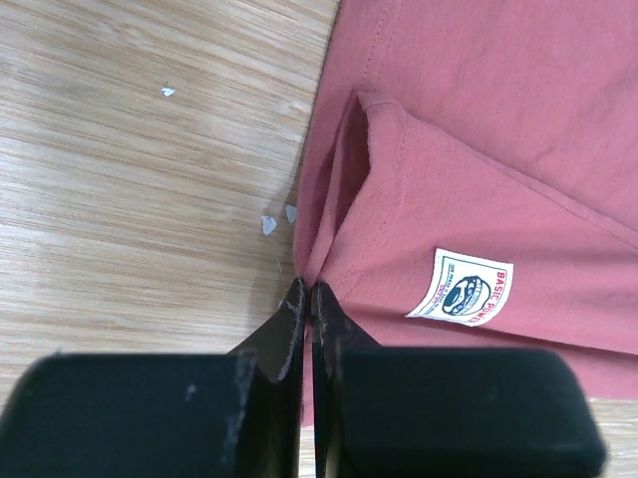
### Would lifting the red cloth located at (475,123) straight up in the picture leave it on the left side of the image?
no

### Compared with the spot now at the image centre, does the red cloth located at (475,123) slip out of the picture later or earlier when the camera turns right?
later

